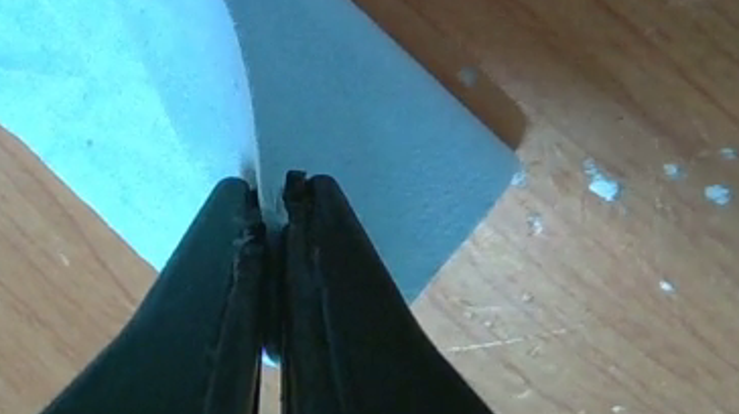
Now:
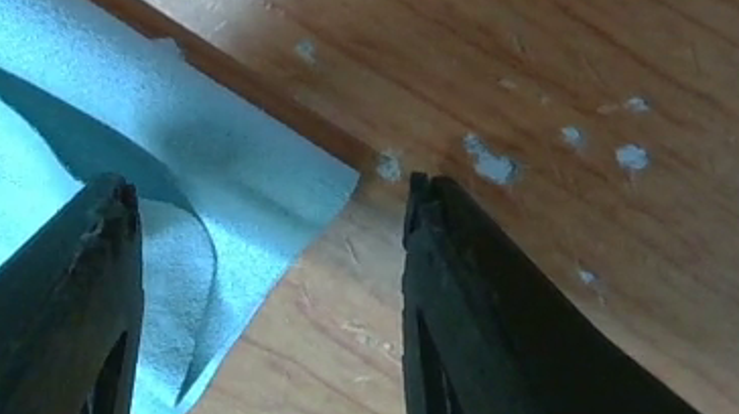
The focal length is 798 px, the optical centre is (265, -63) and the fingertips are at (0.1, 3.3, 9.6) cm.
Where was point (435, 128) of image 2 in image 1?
[561, 151]
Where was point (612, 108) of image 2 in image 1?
[706, 154]
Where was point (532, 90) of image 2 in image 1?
[645, 131]
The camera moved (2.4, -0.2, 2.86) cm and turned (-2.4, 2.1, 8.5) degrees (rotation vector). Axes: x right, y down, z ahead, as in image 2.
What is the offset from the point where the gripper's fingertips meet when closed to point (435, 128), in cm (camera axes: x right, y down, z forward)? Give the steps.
In image 1: (561, 151)
Lens distortion: small
Corrected for the turn = (561, 151) rotated by (2.4, -2.1, -8.5) degrees = (551, 70)
Disparity in x = 551 - 435 = 116 px
Pixels from centre = 551 - 265 = 286 px
Depth = (focal length · move right - pixels from centre · move ahead) / disparity = (798 · 2.4 - 286 · 2.86) / 116 = (1915.2 - 817.96) / 116 = 1097.24 / 116 = 9.5 cm
Right of the camera = (x - centre x) · depth / focal length = (435 - 265) · 9.5 / 798 = 2.0 cm
Down from the camera = (y - centre y) · depth / focal length = (128 - (-63)) · 9.5 / 798 = 2.3 cm
Offset = (right, down, depth) - fingertips = (2.0, 2.3, 9.5) - (0.1, 3.3, 9.6) = (1.9, -1.0, -0.1) cm
Is that point where the fingertips would close? yes
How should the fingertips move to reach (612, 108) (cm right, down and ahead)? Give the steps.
In image 1: (706, 154)
Lens distortion: small
Corrected for the turn = (706, 154) rotated by (2.4, -2.1, -8.5) degrees = (689, 51)
Disparity in x = 689 - 612 = 77 px
Pixels from centre = 689 - 265 = 424 px
Depth = (focal length · move right - pixels from centre · move ahead) / disparity = (798 · 2.4 - 424 · 2.86) / 77 = (1915.2 - 1212.64) / 77 = 702.56 / 77 = 9.1 cm
Right of the camera = (x - centre x) · depth / focal length = (612 - 265) · 9.1 / 798 = 4.0 cm
Down from the camera = (y - centre y) · depth / focal length = (108 - (-63)) · 9.1 / 798 = 1.9 cm
Offset = (right, down, depth) - fingertips = (4.0, 1.9, 9.1) - (0.1, 3.3, 9.6) = (3.9, -1.4, -0.5) cm
Is that point where the fingertips would close? maybe
